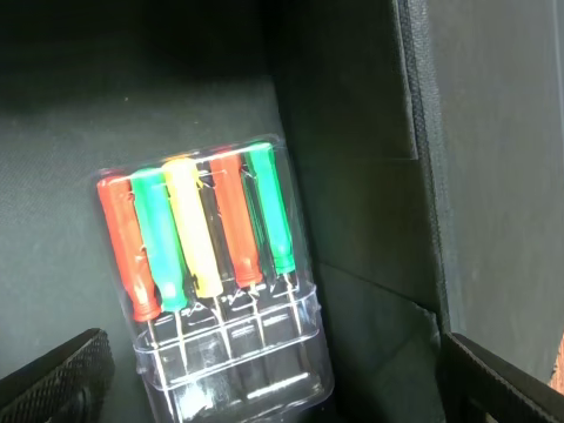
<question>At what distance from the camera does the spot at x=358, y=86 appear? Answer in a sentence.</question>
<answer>The camera is 106 millimeters from the spot at x=358, y=86.</answer>
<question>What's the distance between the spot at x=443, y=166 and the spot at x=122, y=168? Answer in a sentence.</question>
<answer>It's about 110 millimeters.</answer>
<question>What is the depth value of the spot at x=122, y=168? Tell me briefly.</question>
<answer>Looks like 141 millimeters.</answer>
